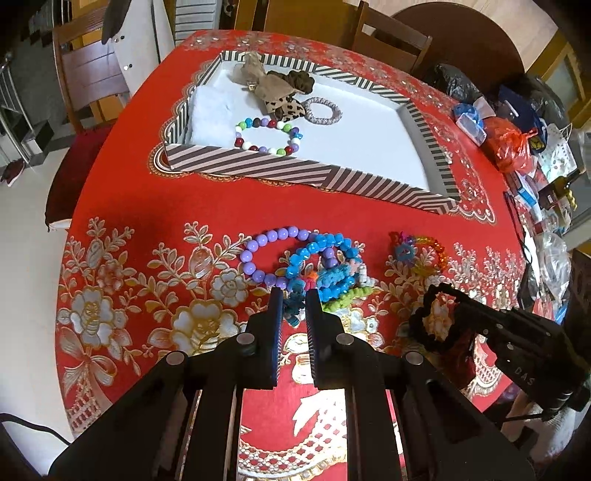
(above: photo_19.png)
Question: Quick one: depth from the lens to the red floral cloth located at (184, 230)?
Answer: About 6.7 inches

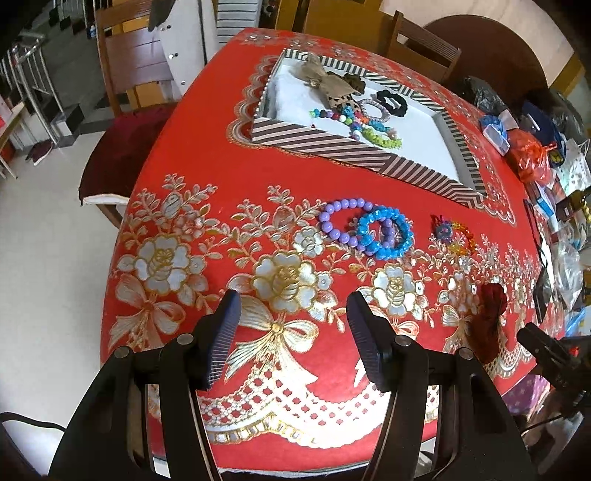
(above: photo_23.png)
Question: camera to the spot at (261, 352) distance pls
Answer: About 6.1 inches

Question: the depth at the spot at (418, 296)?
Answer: About 7.7 inches

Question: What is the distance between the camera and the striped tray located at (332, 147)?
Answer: About 8.5 inches

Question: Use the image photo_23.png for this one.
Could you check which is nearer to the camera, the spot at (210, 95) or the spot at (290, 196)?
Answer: The spot at (290, 196)

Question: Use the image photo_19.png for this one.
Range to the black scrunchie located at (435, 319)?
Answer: About 7.8 inches

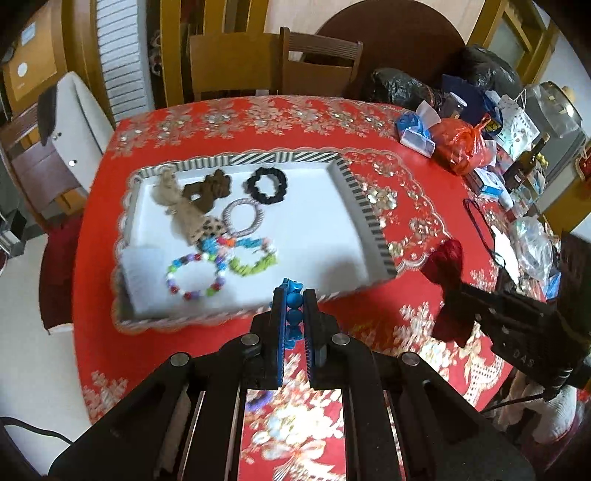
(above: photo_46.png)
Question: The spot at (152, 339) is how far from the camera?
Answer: About 8.1 inches

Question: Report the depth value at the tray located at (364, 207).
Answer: About 12.6 inches

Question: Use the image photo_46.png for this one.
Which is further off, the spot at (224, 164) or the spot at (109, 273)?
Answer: The spot at (224, 164)

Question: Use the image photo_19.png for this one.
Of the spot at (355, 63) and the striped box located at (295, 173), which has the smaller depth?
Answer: The striped box located at (295, 173)

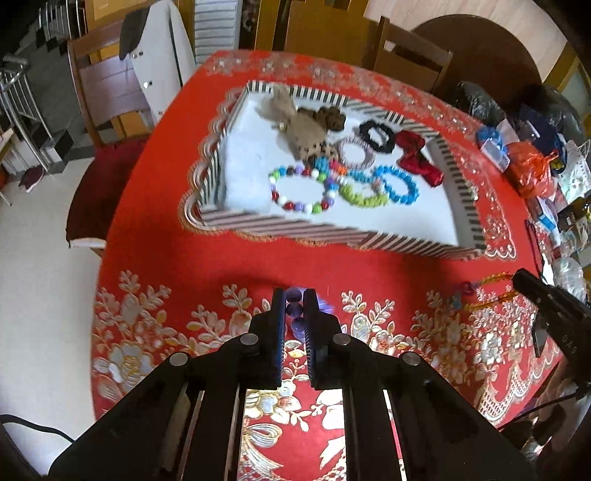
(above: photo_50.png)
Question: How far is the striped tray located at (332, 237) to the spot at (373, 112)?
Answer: About 9.2 inches

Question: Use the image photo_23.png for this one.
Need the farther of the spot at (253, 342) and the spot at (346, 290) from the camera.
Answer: The spot at (346, 290)

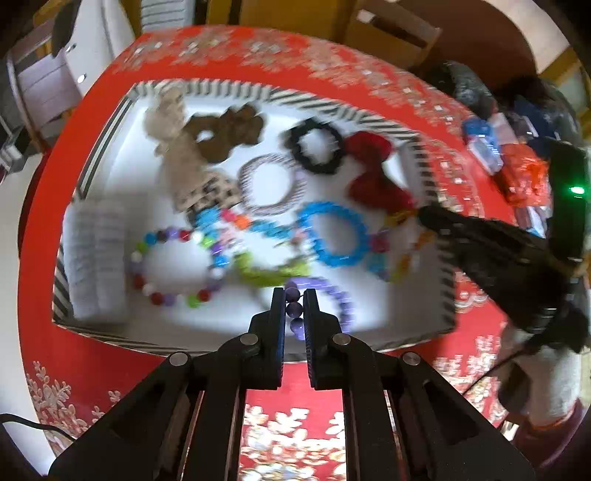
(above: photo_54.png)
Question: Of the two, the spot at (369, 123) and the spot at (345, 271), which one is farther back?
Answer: The spot at (369, 123)

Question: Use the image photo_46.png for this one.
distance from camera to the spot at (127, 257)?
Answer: About 7.7 inches

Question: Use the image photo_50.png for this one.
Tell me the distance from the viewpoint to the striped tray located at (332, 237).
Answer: About 8.0 inches

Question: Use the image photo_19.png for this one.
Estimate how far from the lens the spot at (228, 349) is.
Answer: About 2.7 inches

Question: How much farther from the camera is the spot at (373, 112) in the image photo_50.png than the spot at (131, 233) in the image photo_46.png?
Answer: 2.2 inches

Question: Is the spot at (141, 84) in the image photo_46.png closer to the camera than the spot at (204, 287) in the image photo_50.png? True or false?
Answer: False

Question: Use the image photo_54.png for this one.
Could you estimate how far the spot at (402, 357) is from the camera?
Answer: About 2.6 inches

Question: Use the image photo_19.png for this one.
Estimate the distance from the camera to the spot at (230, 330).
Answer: About 6.0 inches

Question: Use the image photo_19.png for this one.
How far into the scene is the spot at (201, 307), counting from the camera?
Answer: About 6.0 inches

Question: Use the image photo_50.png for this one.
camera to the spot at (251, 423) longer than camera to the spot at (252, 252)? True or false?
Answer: False

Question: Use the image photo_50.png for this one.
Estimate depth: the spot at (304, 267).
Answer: About 8.0 inches

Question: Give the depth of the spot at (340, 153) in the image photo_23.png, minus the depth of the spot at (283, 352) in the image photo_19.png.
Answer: 2.7 inches

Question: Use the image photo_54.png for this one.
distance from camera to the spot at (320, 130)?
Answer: About 8.9 inches

